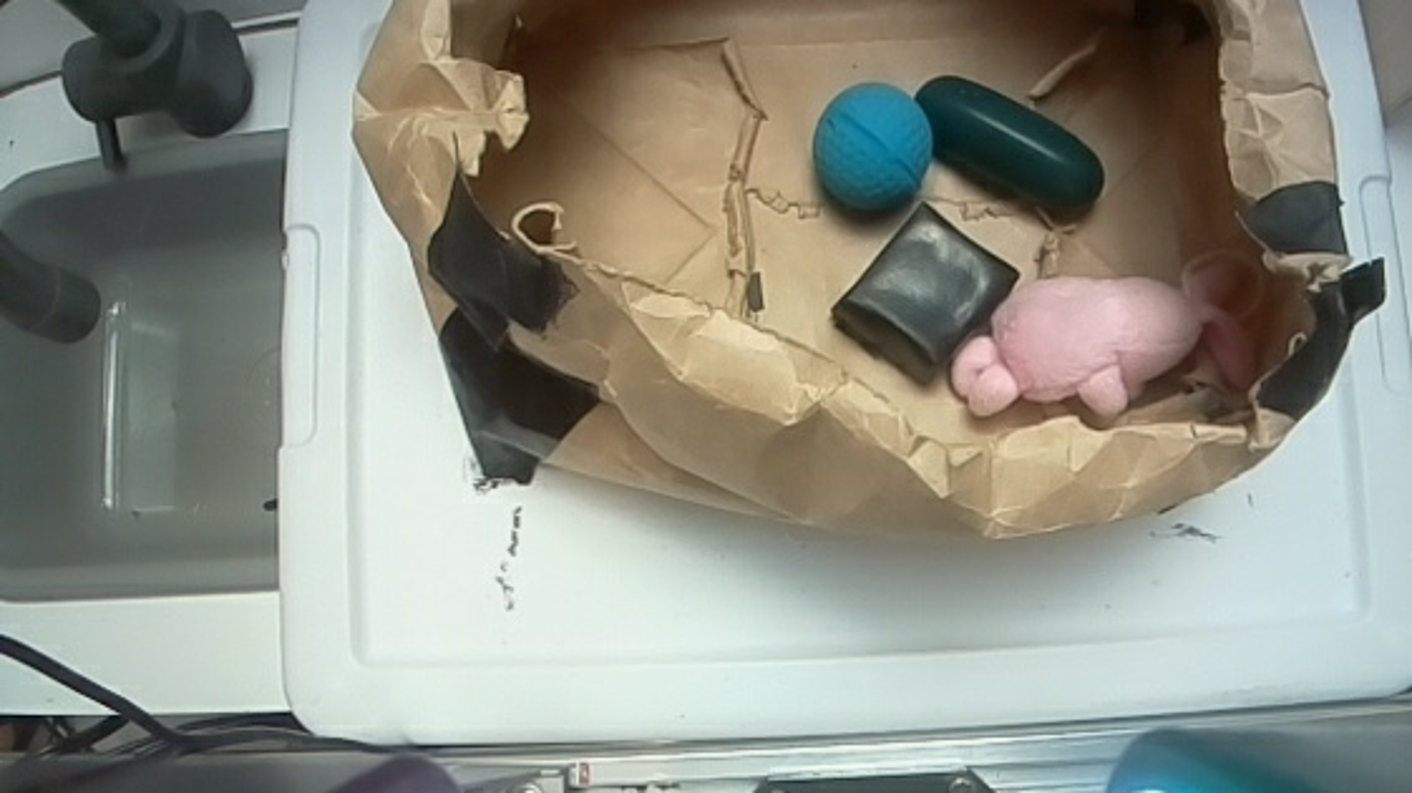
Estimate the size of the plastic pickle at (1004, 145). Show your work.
True span ≈ 7.0 cm
Edges: (921, 107), (1101, 190)
Span in the image = √((1101 - 921)² + (190 - 107)²) = 198 px
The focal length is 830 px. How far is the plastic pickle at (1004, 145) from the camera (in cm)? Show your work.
Distance from the camera = focal length · true span / span in the image = 830 · 7.0 / 198 = 29.3 cm
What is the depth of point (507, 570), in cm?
30.0
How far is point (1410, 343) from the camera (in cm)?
29.2
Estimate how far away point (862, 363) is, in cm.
29.8
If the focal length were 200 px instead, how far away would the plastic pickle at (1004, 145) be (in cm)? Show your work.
Distance from the camera = focal length · true span / span in the image = 200 · 7.0 / 198 = 7.1 cm
